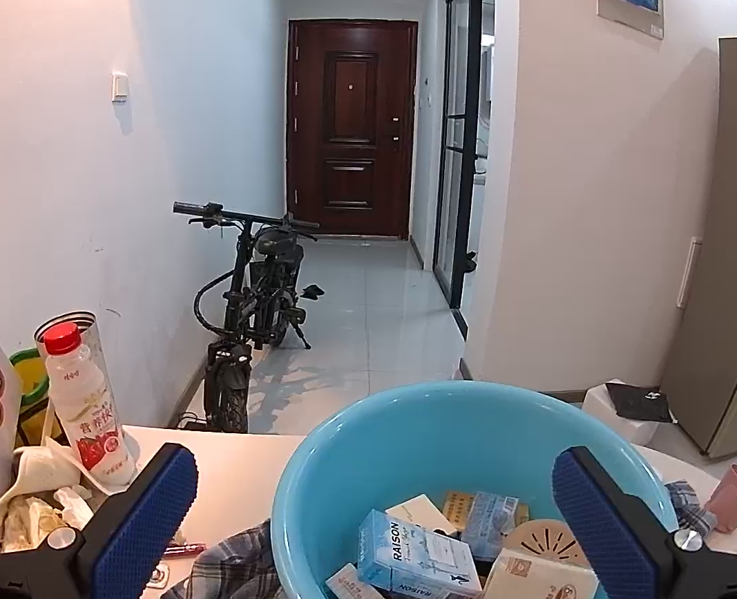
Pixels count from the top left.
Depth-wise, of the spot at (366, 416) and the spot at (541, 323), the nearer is the spot at (366, 416).
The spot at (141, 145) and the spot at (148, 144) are 4.5 cm apart.
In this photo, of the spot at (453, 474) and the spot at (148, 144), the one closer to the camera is the spot at (453, 474).
